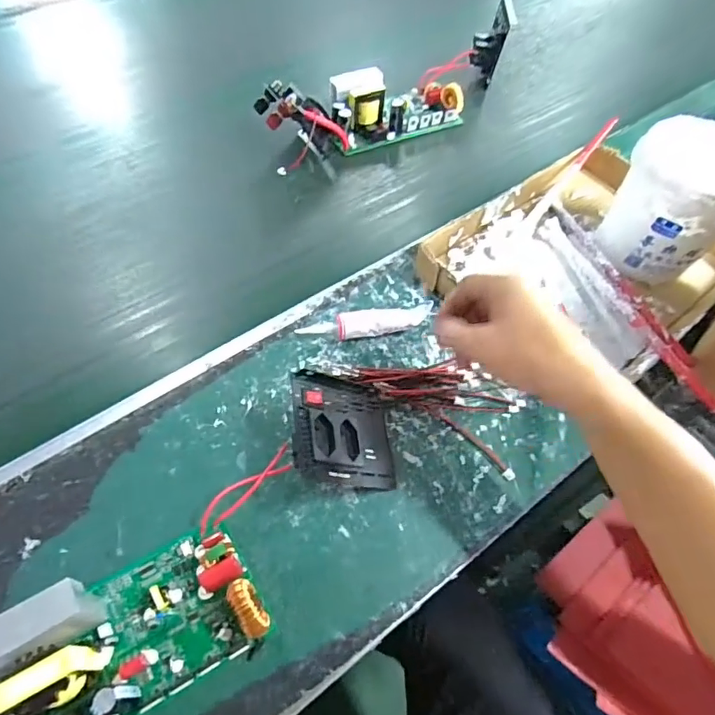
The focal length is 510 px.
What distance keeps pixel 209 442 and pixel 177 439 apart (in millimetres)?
28

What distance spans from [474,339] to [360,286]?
0.214 meters

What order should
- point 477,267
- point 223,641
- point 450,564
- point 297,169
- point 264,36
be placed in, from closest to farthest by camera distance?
point 223,641 → point 450,564 → point 477,267 → point 297,169 → point 264,36

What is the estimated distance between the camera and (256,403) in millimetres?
455

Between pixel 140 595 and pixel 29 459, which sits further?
pixel 29 459

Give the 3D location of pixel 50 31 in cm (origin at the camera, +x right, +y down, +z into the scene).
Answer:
(-76.5, -80.6, 128.0)

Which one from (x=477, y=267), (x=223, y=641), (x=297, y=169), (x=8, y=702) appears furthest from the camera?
(x=297, y=169)

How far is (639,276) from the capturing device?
1.860 feet

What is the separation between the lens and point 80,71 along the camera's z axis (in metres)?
1.361

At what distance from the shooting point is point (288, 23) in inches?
51.15

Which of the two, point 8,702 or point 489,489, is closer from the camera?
point 8,702

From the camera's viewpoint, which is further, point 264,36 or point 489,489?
point 264,36

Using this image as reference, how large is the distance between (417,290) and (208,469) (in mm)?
283

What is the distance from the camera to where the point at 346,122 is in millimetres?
682

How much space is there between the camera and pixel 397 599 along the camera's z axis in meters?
0.372

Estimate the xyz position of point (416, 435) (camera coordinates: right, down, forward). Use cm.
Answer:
(5.1, 7.0, 44.7)

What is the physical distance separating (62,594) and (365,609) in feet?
0.669

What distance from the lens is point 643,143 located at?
20.42 inches

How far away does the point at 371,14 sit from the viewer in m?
1.266

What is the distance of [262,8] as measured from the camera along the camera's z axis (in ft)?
4.225

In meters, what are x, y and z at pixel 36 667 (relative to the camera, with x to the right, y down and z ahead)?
(-0.189, 0.183, 0.282)

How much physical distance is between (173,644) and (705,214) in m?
0.583

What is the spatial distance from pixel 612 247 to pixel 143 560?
1.842ft
